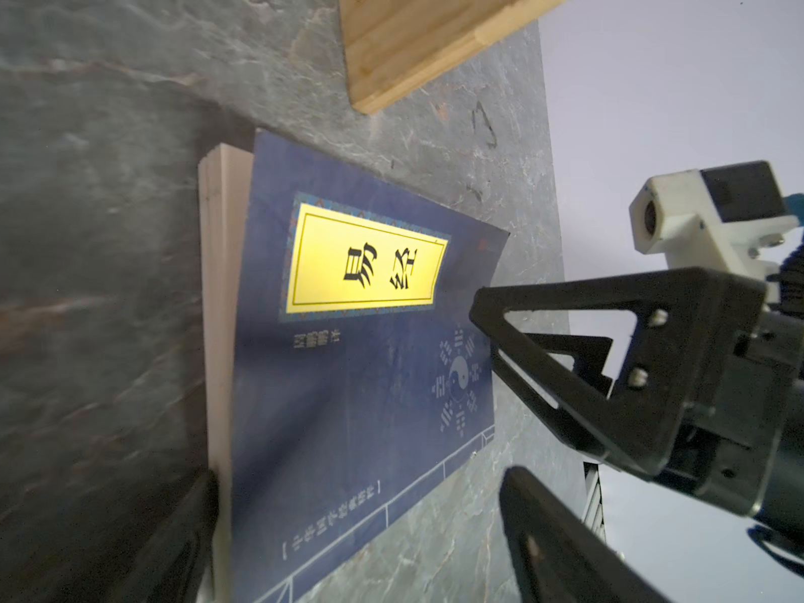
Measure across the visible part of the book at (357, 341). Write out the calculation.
True size ≈ 12.9 cm
Opposite edges: (352, 166), (364, 544)
Size in pixels = √((364 - 352)² + (544 - 166)²) = 378 px
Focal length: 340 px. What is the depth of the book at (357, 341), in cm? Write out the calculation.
Distance from the camera = focal length × true size / size in pixels = 340 × 12.9 / 378 = 11.6 cm
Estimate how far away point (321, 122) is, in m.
0.14
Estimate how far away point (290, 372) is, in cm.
10.4
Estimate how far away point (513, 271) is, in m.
0.30
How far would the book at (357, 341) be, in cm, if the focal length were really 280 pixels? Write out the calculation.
Distance from the camera = focal length × true size / size in pixels = 280 × 12.9 / 378 = 9.6 cm
